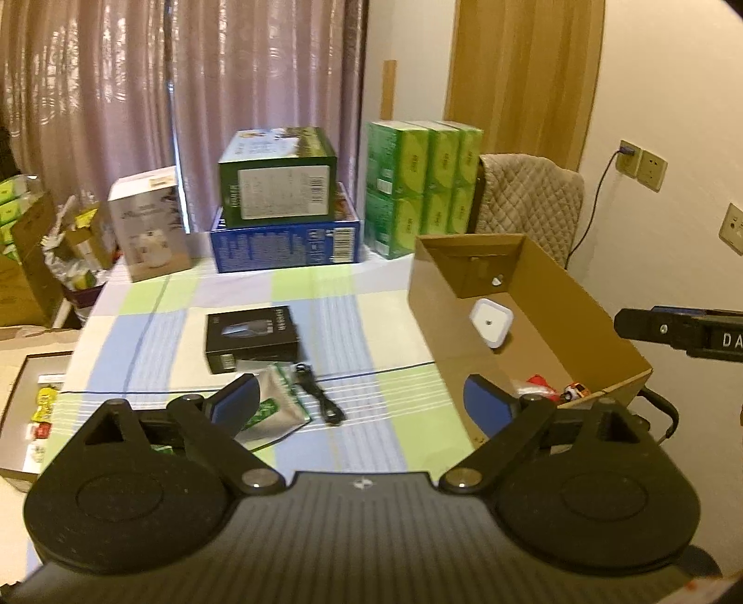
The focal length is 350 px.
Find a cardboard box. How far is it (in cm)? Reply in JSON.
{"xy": [277, 174], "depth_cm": 54.2}
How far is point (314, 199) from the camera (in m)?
0.586
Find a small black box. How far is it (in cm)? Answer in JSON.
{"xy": [256, 334], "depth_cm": 45.3}
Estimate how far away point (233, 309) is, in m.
0.553
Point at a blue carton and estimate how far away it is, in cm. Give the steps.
Position in the image: (295, 244)
Edges: (210, 234), (360, 223)
Size in pixels = √((360 − 210)² + (234 − 223)²) = 150 px
Actual size ≈ 27.7 cm
Distance = focal length × actual size ÷ size in pixels = 350 × 27.7 ÷ 150 = 64.6 cm
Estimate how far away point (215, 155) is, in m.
1.385
